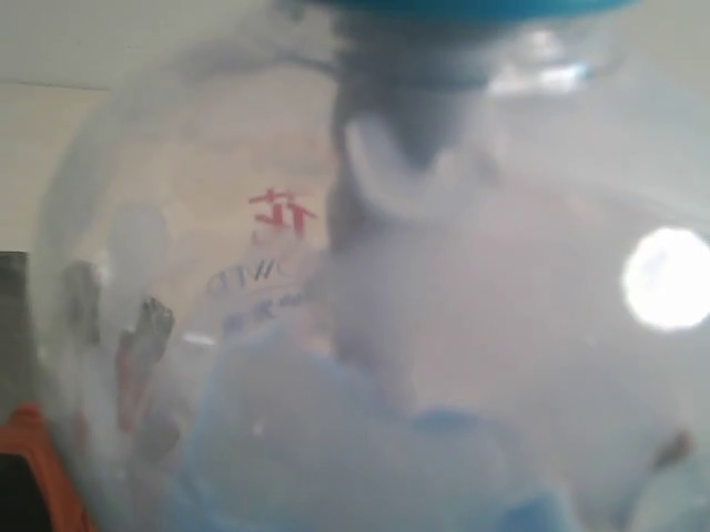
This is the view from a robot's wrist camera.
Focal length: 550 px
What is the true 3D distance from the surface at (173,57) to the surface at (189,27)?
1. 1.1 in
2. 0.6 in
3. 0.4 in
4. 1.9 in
1
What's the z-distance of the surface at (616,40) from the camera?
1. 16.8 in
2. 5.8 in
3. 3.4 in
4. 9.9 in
1
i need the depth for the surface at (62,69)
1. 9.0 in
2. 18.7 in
2
